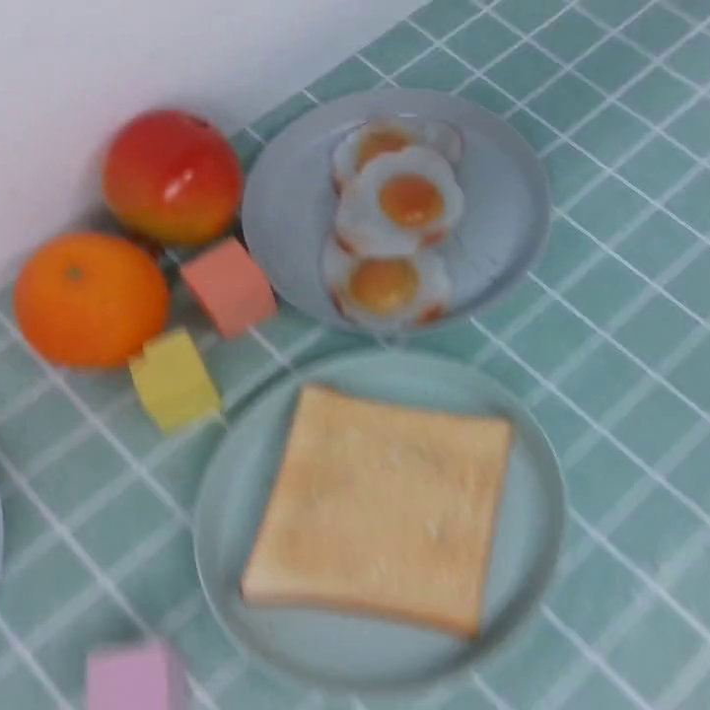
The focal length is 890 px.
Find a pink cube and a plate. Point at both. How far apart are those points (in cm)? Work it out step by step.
Pink cube: at (135, 674), depth ~ 39.3 cm
Plate: at (350, 654), depth ~ 42.9 cm
Difference in the image plane ~ 9.0 cm
Depth difference = 42.9 - 39.3 = 3.6 cm
Straight-line distance = sqrt(difference in the image plane**2 + depth difference**2) = sqrt(9.0**2 + 3.6**2) = 9.7 cm
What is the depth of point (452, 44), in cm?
66.4
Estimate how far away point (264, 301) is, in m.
0.515
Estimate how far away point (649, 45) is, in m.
0.673
